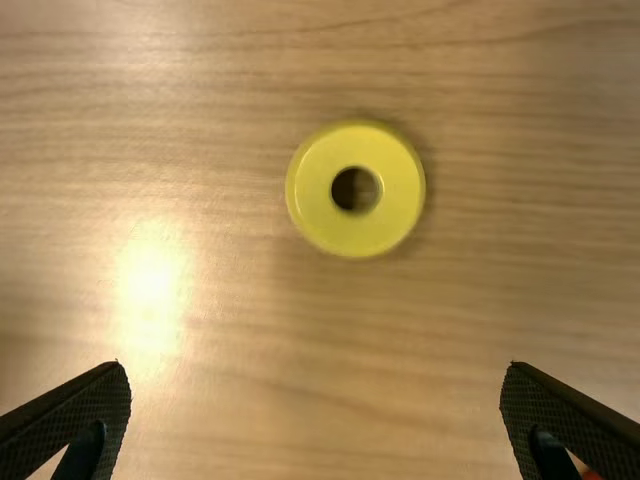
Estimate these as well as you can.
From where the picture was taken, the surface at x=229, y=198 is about 15 cm away.
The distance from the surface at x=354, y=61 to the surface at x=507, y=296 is 11 cm.
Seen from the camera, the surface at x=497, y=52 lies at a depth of 14 cm.
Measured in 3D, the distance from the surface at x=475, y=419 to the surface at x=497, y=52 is 15 cm.
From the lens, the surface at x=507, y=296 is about 15 cm away.
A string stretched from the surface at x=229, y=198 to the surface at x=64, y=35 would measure 9 cm.
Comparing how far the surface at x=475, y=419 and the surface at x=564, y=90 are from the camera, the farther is the surface at x=475, y=419.
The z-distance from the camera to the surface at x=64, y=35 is 14 cm.
